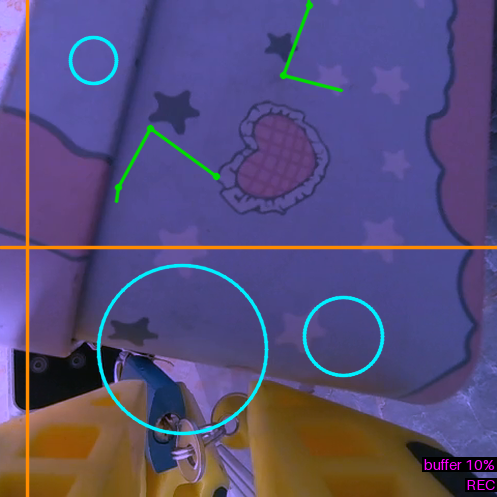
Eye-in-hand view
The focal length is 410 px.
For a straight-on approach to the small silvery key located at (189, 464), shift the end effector 0 cm left and 3 cm down.
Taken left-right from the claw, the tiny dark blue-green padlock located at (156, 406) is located 1 cm left.
